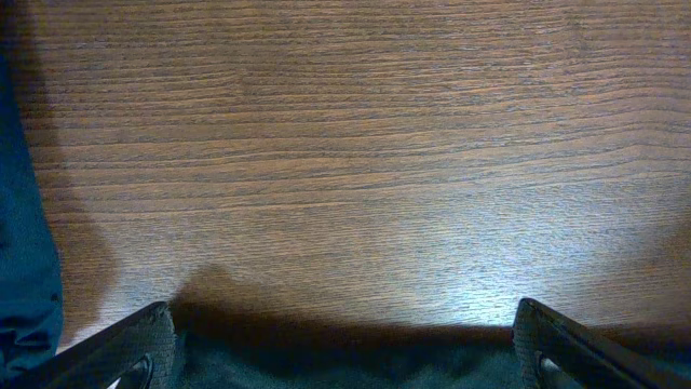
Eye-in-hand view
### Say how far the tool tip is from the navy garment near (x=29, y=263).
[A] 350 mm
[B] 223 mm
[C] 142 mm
[C]

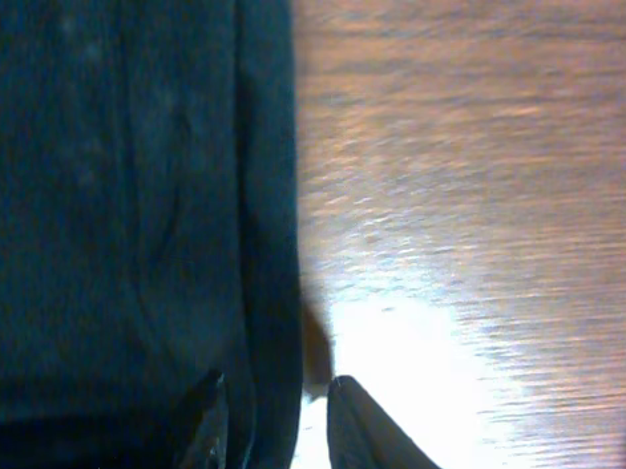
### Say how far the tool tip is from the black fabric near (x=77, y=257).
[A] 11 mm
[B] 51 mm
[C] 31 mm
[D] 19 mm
[B]

